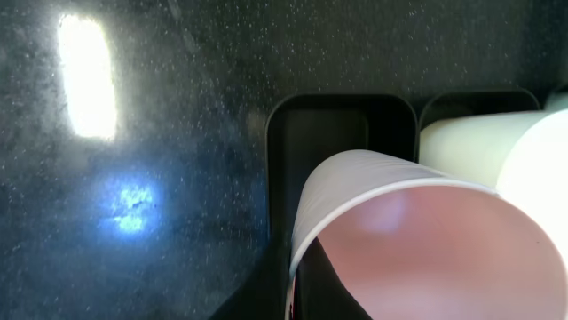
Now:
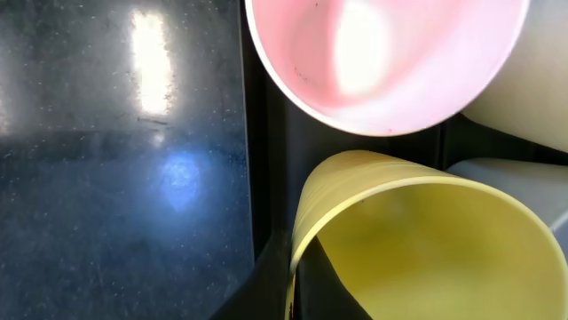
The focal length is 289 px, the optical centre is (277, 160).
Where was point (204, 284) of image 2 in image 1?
out of view
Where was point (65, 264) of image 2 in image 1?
out of view
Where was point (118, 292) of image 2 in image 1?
out of view
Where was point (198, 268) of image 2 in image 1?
out of view
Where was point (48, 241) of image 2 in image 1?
out of view
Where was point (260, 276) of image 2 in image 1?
on the gripper
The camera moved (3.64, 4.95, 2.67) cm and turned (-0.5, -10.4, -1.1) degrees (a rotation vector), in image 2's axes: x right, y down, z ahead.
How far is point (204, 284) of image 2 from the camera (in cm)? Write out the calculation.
In image 1: out of view, so can't triangulate
Estimated depth ≈ 18.4 cm
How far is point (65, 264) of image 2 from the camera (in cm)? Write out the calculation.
In image 1: out of view, so can't triangulate
Estimated depth ≈ 17.9 cm
